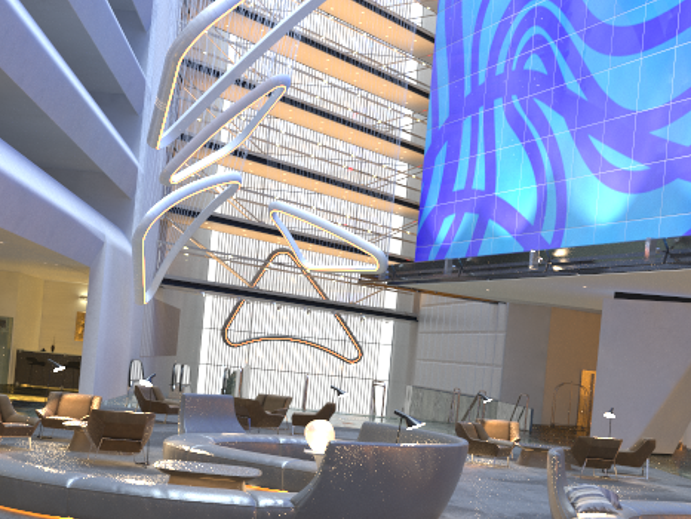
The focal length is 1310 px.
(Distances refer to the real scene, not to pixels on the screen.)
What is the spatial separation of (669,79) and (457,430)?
1069 cm

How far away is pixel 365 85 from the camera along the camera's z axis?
60.0 m

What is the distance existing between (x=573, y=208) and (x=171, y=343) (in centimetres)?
2475

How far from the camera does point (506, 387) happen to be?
4749cm

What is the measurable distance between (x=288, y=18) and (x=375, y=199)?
96.2 ft

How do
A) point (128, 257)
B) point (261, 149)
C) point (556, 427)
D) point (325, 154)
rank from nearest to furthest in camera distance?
point (128, 257)
point (556, 427)
point (261, 149)
point (325, 154)

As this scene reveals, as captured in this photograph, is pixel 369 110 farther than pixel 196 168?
Yes

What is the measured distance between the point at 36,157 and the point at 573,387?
864 inches

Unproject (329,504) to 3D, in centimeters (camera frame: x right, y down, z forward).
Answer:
(-14, 227, 1208)

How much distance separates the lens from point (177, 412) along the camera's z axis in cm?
2784

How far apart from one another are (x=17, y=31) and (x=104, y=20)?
9.45 meters

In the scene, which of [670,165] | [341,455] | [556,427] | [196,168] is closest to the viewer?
[341,455]

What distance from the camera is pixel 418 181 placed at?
61.5 meters

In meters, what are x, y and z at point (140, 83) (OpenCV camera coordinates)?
(-5.95, -5.07, 38.11)

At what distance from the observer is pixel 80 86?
1141 inches

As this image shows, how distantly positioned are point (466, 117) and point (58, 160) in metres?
12.3

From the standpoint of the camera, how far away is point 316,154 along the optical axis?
53946mm

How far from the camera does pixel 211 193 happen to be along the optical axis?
48002 millimetres

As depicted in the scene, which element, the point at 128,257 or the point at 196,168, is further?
the point at 128,257

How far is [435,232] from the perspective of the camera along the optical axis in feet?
137

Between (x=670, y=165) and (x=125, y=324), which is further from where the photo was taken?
(x=125, y=324)

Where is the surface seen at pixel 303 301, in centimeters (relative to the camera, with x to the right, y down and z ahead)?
(-173, 173, 5354)

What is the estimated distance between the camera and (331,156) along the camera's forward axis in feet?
180
